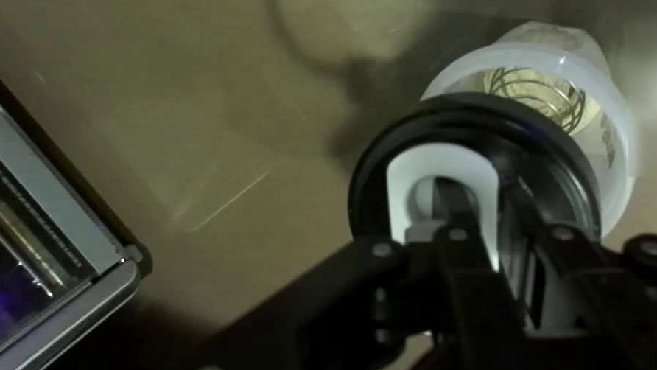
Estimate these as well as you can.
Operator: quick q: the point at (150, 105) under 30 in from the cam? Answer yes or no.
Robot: yes
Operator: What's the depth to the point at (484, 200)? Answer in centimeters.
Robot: 16.7 cm
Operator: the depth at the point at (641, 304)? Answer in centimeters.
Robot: 9.1 cm
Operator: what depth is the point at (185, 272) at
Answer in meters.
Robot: 0.535 m
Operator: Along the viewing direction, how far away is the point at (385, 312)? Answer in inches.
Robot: 4.7 in
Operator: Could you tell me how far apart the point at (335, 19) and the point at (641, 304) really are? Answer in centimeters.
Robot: 29.5 cm
